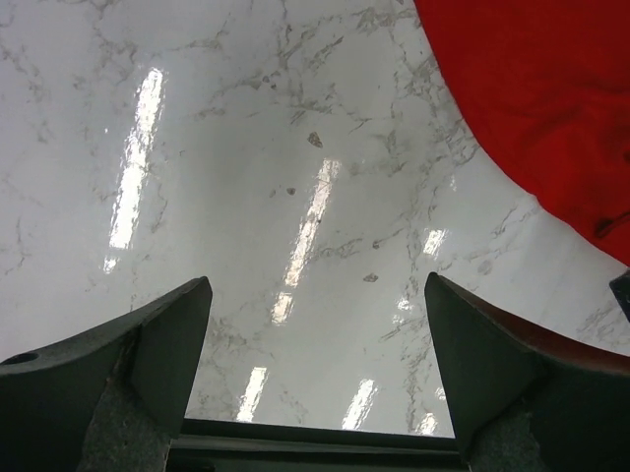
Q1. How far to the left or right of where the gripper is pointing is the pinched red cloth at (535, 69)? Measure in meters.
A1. Right: 0.137 m.

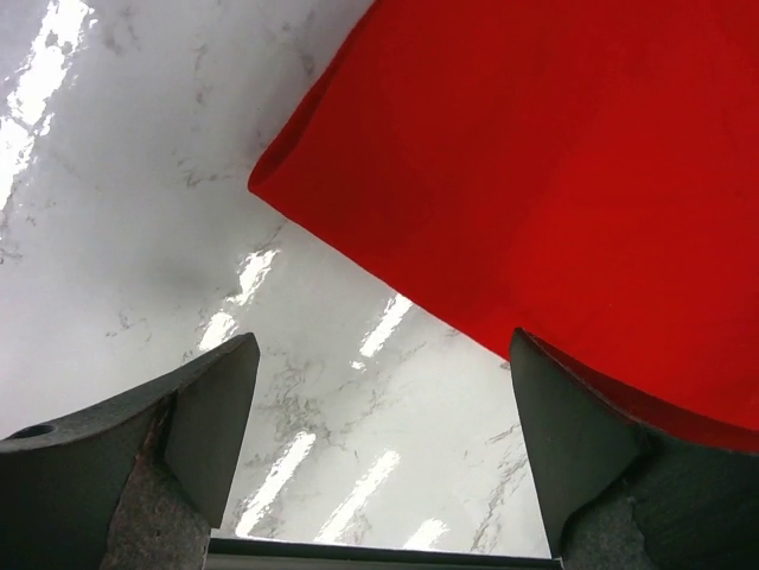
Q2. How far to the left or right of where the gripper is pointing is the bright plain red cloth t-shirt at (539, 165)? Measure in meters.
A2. Right: 0.063 m.

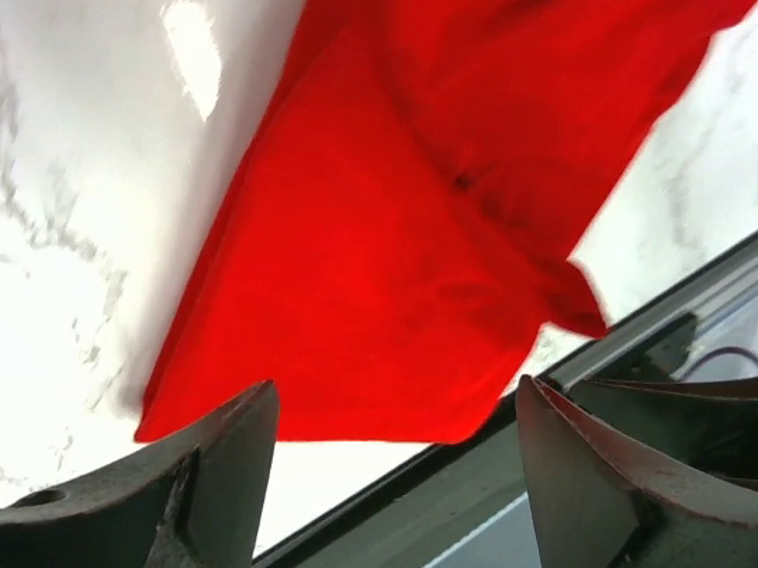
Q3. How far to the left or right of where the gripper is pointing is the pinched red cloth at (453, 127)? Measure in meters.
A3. Right: 0.028 m.

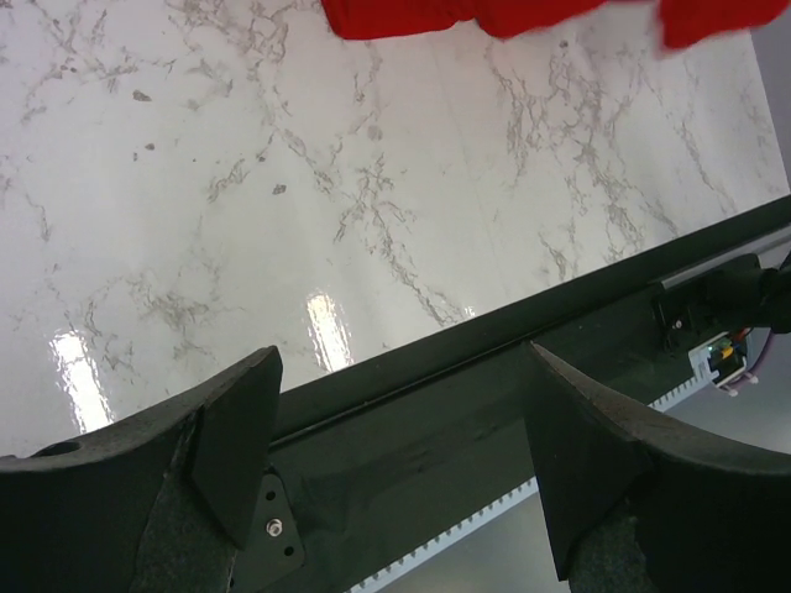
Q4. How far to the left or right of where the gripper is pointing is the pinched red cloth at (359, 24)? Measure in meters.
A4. Left: 0.032 m.

